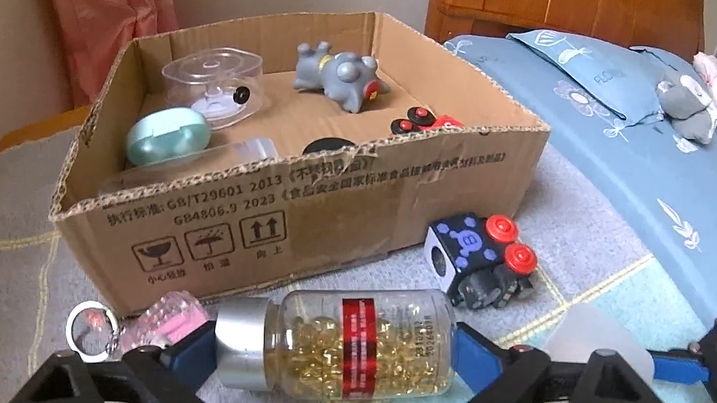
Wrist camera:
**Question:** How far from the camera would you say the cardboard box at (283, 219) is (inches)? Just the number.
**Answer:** 6.4

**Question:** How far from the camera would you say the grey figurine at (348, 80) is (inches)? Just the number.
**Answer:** 10.8

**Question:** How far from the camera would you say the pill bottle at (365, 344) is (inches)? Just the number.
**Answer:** 4.9

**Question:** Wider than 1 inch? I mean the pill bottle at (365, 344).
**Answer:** yep

